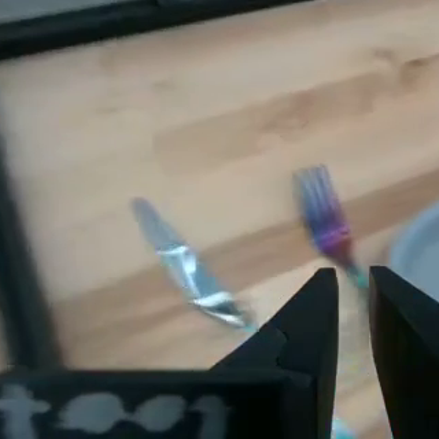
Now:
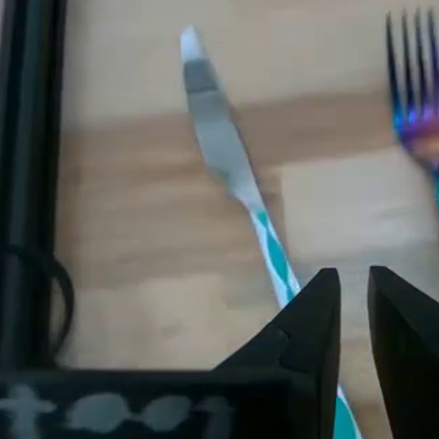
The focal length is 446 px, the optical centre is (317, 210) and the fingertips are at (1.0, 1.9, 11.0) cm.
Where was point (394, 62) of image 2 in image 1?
[308, 199]
